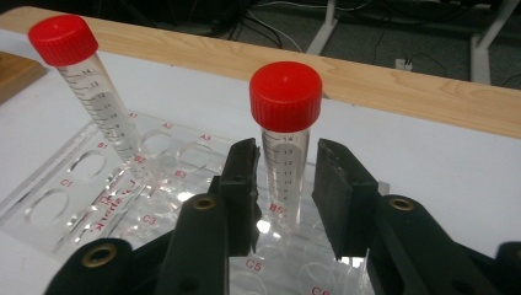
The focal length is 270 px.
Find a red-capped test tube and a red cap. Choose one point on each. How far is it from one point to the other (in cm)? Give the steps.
Red-capped test tube: pixel (286, 82), depth ≈ 7.4 cm
Red cap: pixel (64, 42), depth ≈ 9.9 cm
Offset across the image ≈ 8.3 cm
Depth offset = 9.9 - 7.4 = 2.5 cm
Total distance = √(offset across the image² + depth offset²) = √(8.3² + 2.5²) = 8.7 cm
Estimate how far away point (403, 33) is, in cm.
144.4
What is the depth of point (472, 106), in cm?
26.6
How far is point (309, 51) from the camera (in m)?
1.342
